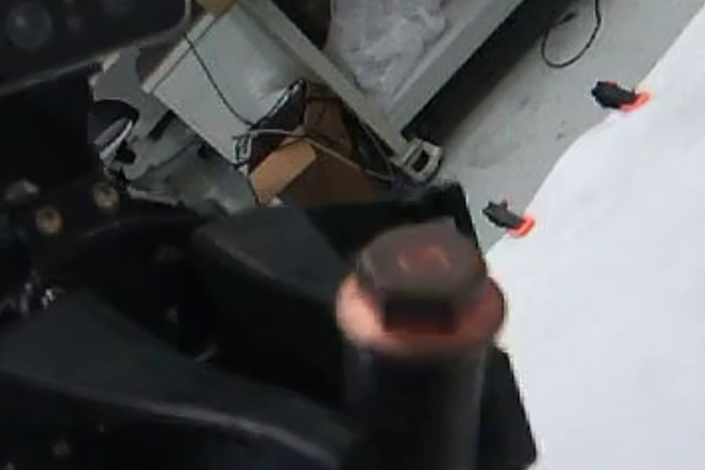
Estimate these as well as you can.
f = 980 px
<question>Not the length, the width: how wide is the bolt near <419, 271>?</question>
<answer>Around 13 mm, I'd say.</answer>
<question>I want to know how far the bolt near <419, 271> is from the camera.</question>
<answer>That's 113 mm.</answer>
